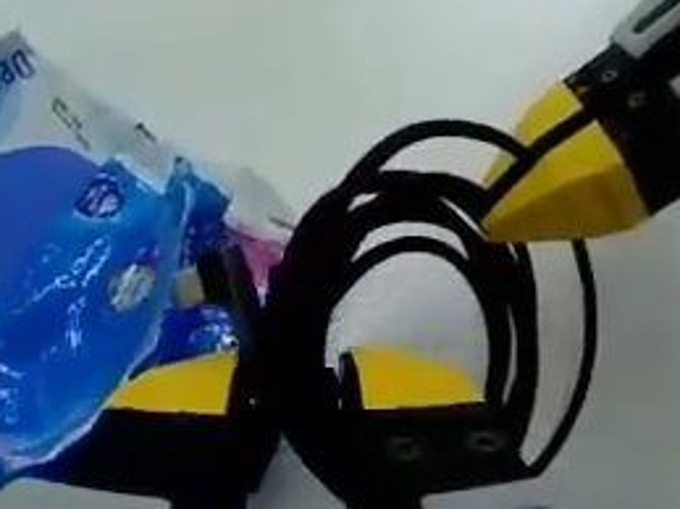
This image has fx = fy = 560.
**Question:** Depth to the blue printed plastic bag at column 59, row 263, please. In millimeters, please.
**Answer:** 179 mm

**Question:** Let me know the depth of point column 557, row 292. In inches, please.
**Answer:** 9.8 in

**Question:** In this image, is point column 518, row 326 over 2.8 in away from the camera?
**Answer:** yes

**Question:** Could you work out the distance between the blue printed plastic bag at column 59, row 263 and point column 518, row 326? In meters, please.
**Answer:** 0.157 m

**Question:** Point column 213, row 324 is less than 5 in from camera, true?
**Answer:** no

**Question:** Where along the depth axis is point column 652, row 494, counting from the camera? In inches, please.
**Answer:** 7.8 in

